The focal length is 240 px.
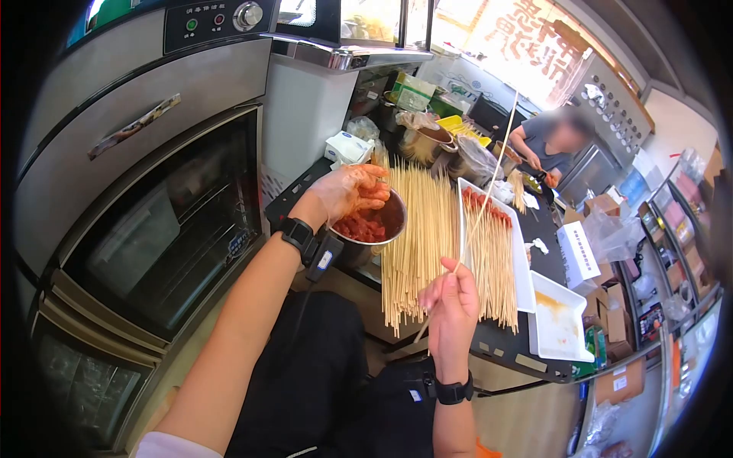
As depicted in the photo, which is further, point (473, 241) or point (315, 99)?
point (473, 241)

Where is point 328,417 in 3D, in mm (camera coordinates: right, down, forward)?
(-78, 340, 320)

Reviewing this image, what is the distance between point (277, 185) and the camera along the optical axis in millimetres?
784

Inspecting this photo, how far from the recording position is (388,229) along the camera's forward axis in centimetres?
46.5

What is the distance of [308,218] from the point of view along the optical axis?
30.7 cm

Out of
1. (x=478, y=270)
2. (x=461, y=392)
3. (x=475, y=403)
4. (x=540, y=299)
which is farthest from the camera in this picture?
(x=475, y=403)

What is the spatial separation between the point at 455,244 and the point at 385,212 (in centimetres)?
19.0

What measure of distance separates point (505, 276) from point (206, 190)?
2.721 feet

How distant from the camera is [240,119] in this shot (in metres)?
0.418

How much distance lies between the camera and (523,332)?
461 millimetres

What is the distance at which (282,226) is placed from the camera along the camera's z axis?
0.946ft

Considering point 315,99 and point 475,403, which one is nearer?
point 315,99

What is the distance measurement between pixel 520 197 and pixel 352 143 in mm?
764

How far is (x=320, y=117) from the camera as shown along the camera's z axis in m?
0.495

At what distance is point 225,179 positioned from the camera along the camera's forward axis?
1.933 feet

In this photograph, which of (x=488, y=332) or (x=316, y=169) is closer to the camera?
(x=488, y=332)

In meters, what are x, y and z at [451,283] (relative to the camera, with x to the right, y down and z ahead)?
(0.094, 0.063, 0.262)

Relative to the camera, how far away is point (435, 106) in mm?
1092

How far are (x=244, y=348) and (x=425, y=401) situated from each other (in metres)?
0.255

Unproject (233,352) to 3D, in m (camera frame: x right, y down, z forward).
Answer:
(-0.138, 0.123, 0.182)

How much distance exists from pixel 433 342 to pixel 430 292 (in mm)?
65

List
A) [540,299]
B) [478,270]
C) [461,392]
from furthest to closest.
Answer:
[540,299]
[478,270]
[461,392]

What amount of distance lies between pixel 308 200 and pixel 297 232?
1.92 inches
